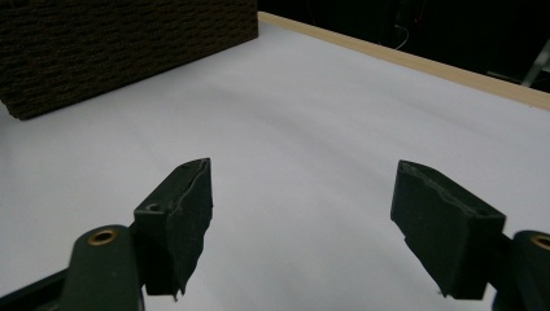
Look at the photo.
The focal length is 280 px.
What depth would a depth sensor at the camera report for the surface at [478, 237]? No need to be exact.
3 inches.

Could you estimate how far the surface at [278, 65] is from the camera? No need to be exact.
17 inches.

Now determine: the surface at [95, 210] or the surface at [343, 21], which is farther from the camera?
The surface at [343, 21].

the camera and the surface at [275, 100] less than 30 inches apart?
Yep.

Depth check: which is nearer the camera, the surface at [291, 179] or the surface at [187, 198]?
The surface at [187, 198].

